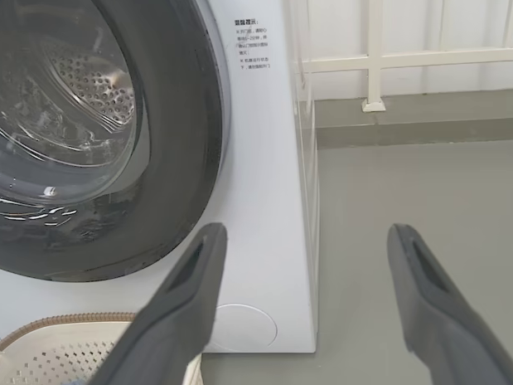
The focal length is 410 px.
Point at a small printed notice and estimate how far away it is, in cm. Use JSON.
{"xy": [251, 34], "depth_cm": 37.9}
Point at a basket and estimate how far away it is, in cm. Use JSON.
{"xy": [52, 353], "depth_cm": 56.7}
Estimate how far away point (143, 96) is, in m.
0.389
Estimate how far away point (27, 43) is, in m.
0.445
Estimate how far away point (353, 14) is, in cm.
119.5
